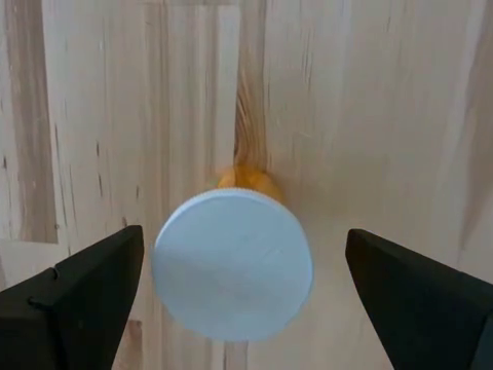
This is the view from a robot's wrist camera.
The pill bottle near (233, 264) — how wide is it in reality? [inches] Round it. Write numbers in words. two inches
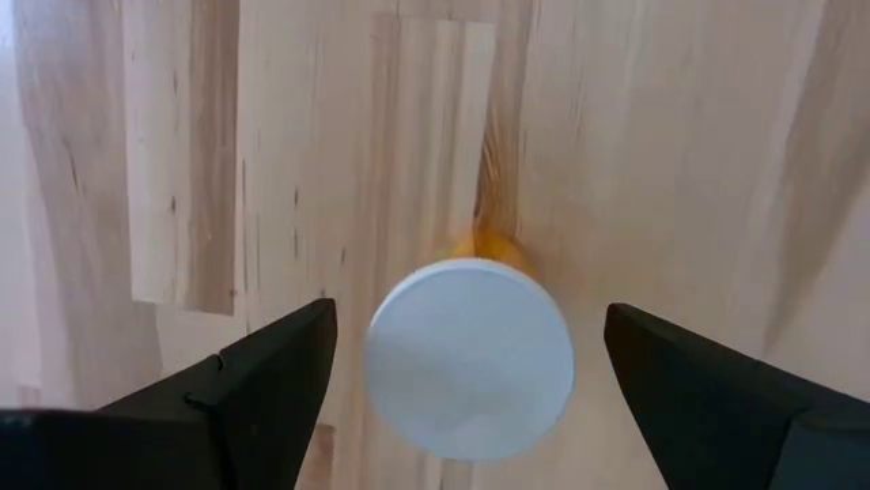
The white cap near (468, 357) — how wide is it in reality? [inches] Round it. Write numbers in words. two inches
